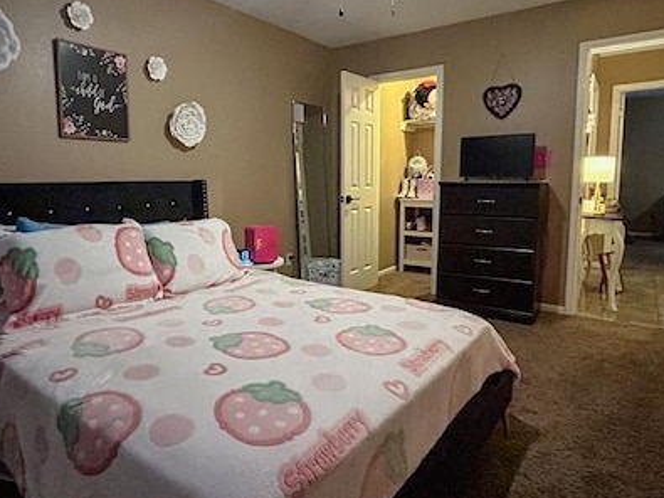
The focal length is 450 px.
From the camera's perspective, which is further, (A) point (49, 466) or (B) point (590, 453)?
(B) point (590, 453)

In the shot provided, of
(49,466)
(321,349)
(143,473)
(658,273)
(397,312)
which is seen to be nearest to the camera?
(143,473)

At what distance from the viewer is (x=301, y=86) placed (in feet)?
13.8

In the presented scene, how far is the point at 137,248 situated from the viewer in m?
2.11

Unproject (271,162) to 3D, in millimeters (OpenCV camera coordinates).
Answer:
(-556, -779, 3929)

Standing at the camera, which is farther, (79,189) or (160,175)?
(160,175)

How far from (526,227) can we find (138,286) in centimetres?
288

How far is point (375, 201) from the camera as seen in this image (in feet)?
15.9

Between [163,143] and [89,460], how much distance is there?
2.38 m

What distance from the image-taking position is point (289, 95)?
408cm

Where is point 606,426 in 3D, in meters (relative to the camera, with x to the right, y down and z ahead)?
(1.28, 0.83, 2.29)

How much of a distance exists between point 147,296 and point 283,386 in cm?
109

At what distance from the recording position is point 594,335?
11.4 feet

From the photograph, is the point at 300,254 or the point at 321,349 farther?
the point at 300,254

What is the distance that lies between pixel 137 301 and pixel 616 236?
3.93 m

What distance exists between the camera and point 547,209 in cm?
385

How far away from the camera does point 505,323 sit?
3.72m

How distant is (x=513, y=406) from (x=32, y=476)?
2.17 m

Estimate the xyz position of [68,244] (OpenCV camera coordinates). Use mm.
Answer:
(-1168, -21, 1887)

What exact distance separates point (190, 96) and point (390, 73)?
2.12 m

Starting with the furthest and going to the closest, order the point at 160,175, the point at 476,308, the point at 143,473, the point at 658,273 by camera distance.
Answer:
the point at 658,273, the point at 476,308, the point at 160,175, the point at 143,473

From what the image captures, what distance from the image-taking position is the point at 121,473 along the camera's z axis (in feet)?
3.30

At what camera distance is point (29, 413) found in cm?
126
